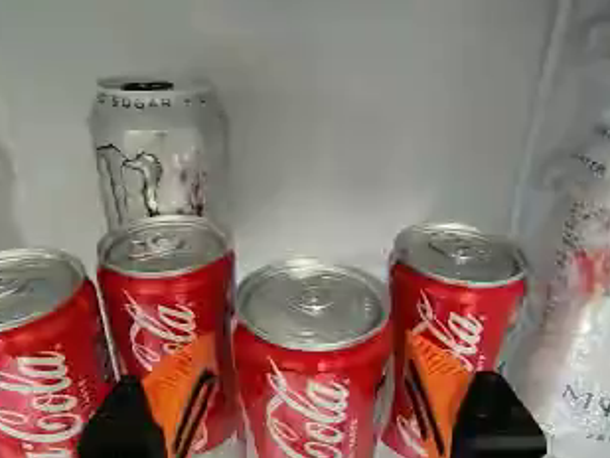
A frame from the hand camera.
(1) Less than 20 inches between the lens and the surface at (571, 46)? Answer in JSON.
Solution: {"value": true}
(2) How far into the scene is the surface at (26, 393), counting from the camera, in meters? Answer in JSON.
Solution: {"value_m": 0.150}
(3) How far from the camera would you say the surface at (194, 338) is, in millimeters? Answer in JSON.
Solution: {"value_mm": 171}
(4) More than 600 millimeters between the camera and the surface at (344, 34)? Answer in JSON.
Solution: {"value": false}
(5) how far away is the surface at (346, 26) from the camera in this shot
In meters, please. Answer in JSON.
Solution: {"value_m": 0.307}
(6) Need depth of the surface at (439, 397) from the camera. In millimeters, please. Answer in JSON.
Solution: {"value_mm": 143}
